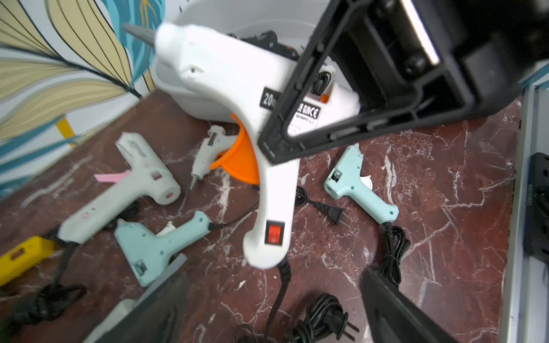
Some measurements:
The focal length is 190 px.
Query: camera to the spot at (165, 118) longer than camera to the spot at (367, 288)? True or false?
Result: True
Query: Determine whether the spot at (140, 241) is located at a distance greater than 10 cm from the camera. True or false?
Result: True
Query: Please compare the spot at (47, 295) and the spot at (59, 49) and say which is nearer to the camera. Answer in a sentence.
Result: Out of the spot at (47, 295) and the spot at (59, 49), closest to the camera is the spot at (47, 295).
